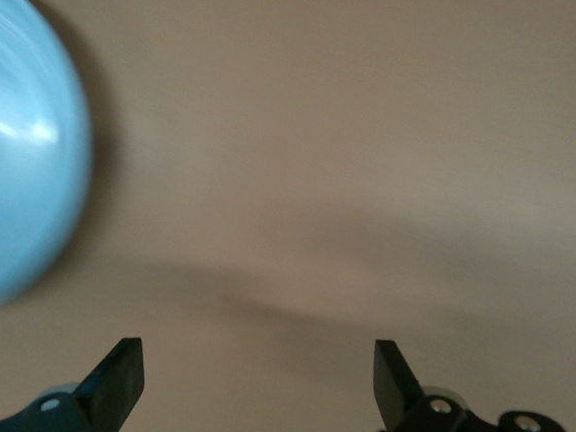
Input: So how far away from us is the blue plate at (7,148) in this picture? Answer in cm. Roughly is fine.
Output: 22 cm.
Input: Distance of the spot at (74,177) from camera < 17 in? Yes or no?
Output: Yes.
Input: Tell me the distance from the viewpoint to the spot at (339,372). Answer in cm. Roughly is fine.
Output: 25 cm.
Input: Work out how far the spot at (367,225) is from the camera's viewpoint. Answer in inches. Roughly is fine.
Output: 9 in.
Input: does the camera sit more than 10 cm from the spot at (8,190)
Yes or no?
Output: Yes.
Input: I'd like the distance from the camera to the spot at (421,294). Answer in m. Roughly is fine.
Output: 0.24 m.
